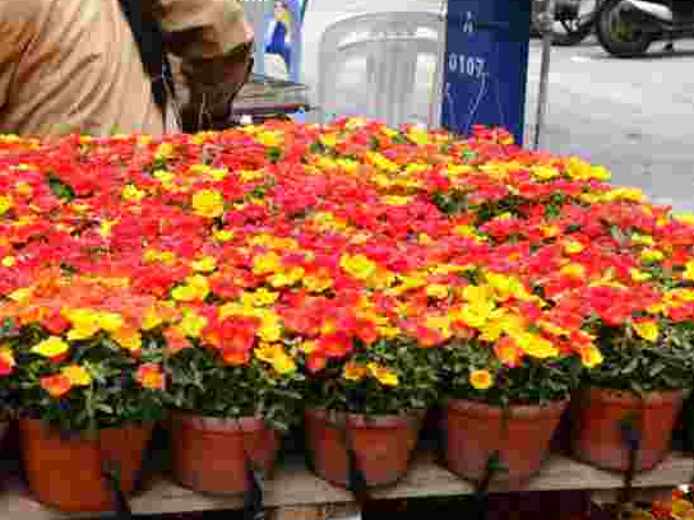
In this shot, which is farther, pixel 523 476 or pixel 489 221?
pixel 489 221

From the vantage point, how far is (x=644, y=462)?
2669 millimetres

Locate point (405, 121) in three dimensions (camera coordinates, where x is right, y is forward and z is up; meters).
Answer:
(0.27, 7.41, 0.64)

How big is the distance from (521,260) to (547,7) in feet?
11.1

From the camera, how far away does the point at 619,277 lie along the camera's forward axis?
281 cm

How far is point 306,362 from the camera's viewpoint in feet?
7.96

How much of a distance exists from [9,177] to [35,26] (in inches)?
15.5

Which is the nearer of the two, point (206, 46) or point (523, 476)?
point (523, 476)

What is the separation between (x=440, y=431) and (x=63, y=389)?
647 mm

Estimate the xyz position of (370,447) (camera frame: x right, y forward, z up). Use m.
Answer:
(0.04, 2.50, -0.29)

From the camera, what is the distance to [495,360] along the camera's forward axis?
8.27ft

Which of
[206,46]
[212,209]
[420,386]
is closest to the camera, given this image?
[420,386]

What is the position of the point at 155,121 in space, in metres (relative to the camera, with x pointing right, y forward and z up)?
(-0.47, 3.88, 0.34)

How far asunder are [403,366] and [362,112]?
5.02 meters

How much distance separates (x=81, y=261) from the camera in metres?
2.81

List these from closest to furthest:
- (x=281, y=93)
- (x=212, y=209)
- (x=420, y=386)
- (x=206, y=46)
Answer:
1. (x=420, y=386)
2. (x=212, y=209)
3. (x=206, y=46)
4. (x=281, y=93)

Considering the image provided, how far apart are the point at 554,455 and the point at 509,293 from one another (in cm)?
29

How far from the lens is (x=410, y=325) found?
8.21ft

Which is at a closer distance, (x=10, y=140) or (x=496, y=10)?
(x=10, y=140)

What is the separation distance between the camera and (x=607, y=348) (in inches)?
103

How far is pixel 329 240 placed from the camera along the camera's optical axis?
293 cm

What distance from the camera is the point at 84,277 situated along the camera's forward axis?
2692 millimetres

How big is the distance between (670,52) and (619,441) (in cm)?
1191
